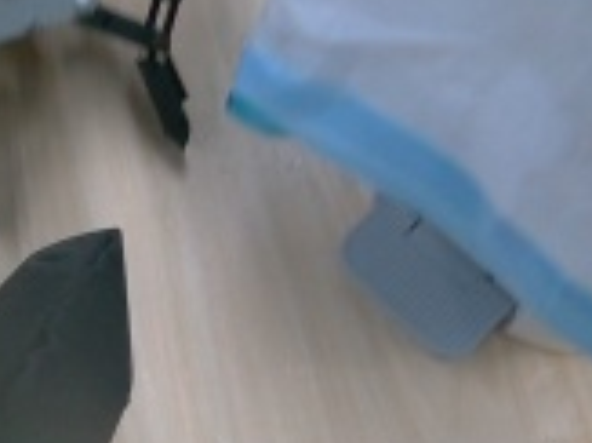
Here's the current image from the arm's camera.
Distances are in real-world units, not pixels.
the spot at (306, 30) ↔ the spot at (419, 379) distance = 19.0cm
the spot at (368, 234) distance to camera = 31.9cm
the spot at (419, 379) depth value = 32.7cm
the spot at (154, 88) depth from viewpoint = 34.3cm
farther target (the spot at (306, 30), the spot at (365, 223)) = the spot at (365, 223)
the spot at (143, 303) camera range = 33.8cm
distance from camera to the spot at (535, 263) = 17.0cm
